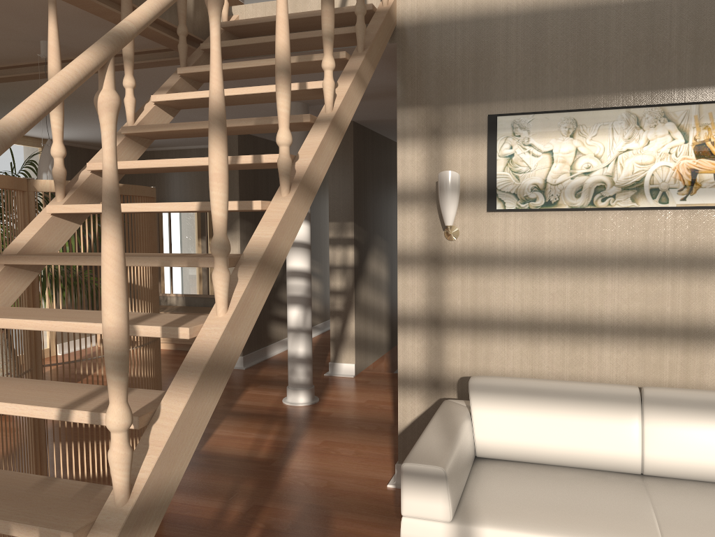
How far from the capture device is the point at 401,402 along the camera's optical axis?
134 inches

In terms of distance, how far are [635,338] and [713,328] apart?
13.3 inches

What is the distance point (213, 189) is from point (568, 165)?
2020 mm

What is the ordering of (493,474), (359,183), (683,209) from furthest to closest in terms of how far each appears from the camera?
1. (359,183)
2. (683,209)
3. (493,474)

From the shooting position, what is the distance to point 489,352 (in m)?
3.24

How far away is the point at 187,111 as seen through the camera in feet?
17.1

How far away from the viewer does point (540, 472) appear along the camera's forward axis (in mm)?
2611

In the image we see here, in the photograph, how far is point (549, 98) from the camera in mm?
3061

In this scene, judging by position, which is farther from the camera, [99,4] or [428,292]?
[428,292]

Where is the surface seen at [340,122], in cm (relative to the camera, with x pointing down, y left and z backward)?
(-58, 7, -246)

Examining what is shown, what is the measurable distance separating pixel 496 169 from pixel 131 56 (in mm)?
1799

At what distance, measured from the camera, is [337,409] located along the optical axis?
4.86 meters

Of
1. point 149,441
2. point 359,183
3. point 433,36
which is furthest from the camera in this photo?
point 359,183

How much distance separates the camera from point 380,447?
158 inches

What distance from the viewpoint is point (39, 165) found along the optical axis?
346cm

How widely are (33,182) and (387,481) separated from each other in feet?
7.74

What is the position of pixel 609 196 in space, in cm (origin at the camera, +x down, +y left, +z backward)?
(-35, -122, -300)

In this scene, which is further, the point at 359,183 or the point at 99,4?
the point at 359,183

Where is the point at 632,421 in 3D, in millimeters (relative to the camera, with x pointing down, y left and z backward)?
(644, -1155, -2603)

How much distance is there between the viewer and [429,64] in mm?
3233

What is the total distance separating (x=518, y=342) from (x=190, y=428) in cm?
210

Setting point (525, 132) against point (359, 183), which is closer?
point (525, 132)

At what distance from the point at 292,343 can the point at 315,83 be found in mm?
2818
